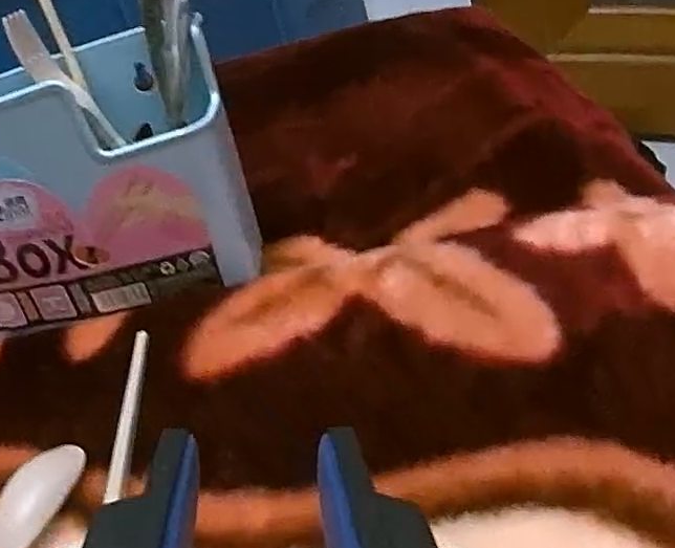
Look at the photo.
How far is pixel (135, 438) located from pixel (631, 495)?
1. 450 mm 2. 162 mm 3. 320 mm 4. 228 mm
2.
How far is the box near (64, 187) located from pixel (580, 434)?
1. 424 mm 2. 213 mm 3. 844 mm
2.
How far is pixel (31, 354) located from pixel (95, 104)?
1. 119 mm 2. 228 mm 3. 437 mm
1.
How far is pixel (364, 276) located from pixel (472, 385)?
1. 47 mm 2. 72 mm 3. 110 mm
2.
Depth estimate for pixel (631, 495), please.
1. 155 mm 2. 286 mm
1.
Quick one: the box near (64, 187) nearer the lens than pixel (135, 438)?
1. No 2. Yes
1.
